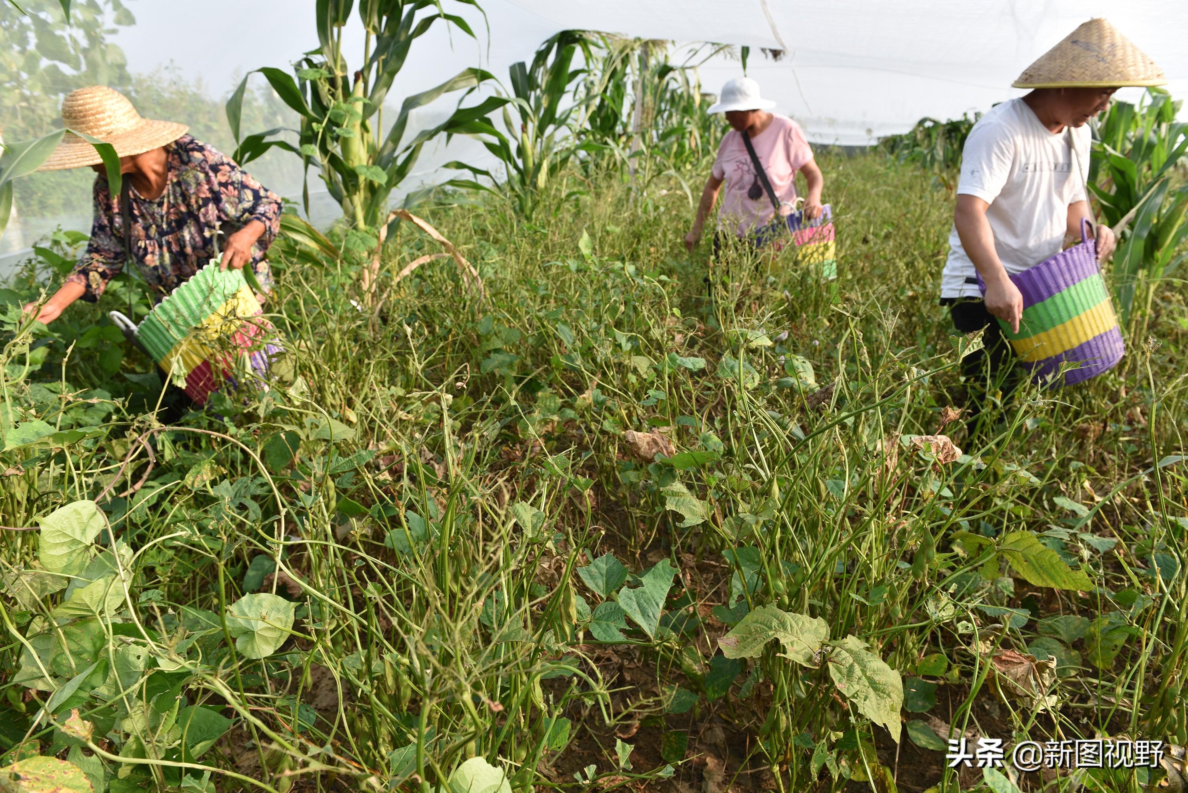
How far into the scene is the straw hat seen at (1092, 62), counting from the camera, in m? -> 2.14 m
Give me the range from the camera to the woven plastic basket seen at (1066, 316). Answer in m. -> 2.16 m
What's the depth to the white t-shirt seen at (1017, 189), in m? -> 2.33 m
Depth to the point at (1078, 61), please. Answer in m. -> 2.16 m
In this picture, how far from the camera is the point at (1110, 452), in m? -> 2.34 m
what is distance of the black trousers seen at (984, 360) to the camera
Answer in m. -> 2.34 m
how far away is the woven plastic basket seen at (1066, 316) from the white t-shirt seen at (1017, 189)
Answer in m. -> 0.39 m
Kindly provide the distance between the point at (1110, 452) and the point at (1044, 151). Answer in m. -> 0.82 m
